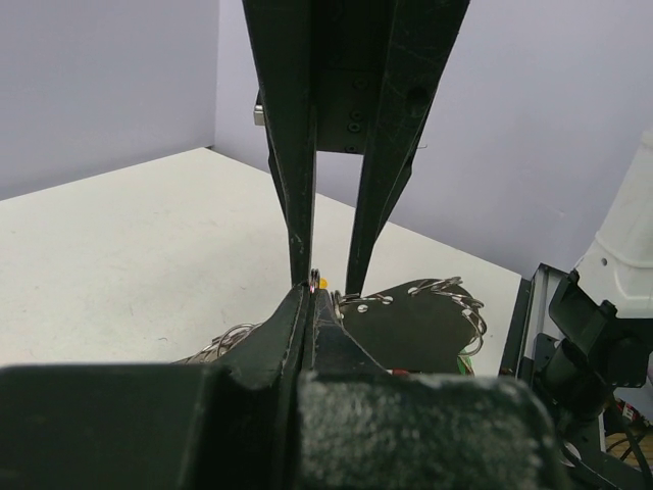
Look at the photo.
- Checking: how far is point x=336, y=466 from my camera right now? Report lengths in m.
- 0.03 meters
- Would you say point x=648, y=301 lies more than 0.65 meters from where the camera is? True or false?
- false
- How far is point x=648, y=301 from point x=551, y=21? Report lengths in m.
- 0.43 meters
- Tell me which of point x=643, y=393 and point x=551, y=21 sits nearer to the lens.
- point x=643, y=393
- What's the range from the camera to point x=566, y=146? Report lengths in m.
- 0.61 meters
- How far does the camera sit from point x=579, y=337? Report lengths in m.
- 0.37 meters
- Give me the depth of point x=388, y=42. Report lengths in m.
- 0.13 meters
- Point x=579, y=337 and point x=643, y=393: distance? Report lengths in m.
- 0.21 meters
